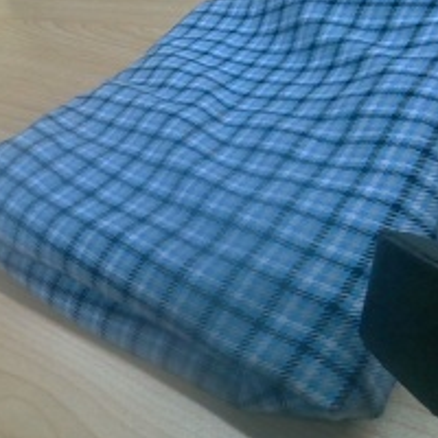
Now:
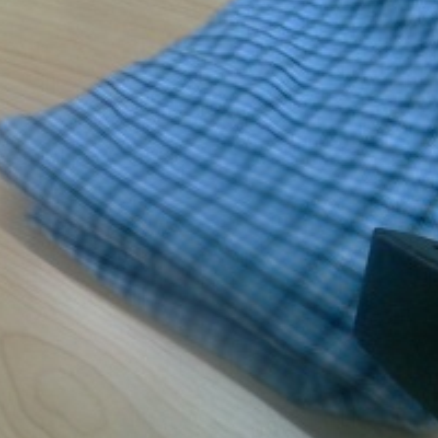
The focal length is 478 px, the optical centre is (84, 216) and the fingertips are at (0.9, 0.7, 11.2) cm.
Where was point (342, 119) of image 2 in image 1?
[264, 136]
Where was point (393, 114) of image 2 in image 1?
[307, 129]
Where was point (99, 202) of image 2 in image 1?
[42, 230]
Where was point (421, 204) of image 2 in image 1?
[329, 208]
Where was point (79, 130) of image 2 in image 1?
[22, 163]
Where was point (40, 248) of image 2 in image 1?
out of view
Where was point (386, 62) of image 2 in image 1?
[302, 82]
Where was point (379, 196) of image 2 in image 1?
[293, 203]
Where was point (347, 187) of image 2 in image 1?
[265, 198]
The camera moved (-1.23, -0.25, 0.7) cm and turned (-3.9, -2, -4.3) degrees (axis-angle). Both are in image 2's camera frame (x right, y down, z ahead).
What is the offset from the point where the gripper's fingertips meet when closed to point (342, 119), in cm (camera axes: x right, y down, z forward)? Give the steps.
In image 1: (264, 136)
Lens distortion: small
Corrected for the turn = (264, 136) rotated by (3.9, 2, 4.3) degrees = (293, 116)
Disparity in x = 293 − 342 = -49 px
Pixels from centre = 293 − 84 = 209 px
Depth = (focal length × move right − pixels from centre × move ahead) ÷ disparity = (478 × (-1.23) − 209 × 0.7) ÷ (-49) = (-587.94 − 146.3) ÷ (-49) = -734.24 ÷ (-49) = 15.0 cm
Right of the camera = (x − centre x) × depth ÷ focal length = (342 − 84) × 15.0 ÷ 478 = 8.1 cm
Down from the camera = (y − centre y) × depth ÷ focal length = (119 − 216) × 15.0 ÷ 478 = -3.0 cm
From the fingertips = (right, down, depth) − fingertips = (8.1, -3.0, 15.0) − (0.9, 0.7, 11.2) = (7.2, -3.7, 3.8) cm
If I closed now, would that point be between the fingertips? no
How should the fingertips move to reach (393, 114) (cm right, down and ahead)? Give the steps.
In image 1: (307, 129)
Lens distortion: small
Corrected for the turn = (307, 129) rotated by (3.9, 2, 4.3) degrees = (338, 111)
Disparity in x = 338 − 393 = -55 px
Pixels from centre = 338 − 84 = 254 px
Depth = (focal length × move right − pixels from centre × move ahead) ÷ disparity = (478 × (-1.23) − 254 × 0.7) ÷ (-55) = (-587.94 − 177.8) ÷ (-55) = -765.74 ÷ (-55) = 13.9 cm
Right of the camera = (x − centre x) × depth ÷ focal length = (393 − 84) × 13.9 ÷ 478 = 9.0 cm
Down from the camera = (y − centre y) × depth ÷ focal length = (114 − 216) × 13.9 ÷ 478 = -3.0 cm
From the fingertips = (right, down, depth) − fingertips = (9.0, -3.0, 13.9) − (0.9, 0.7, 11.2) = (8.1, -3.7, 2.7) cm
If I closed now, would that point be between the fingertips? no
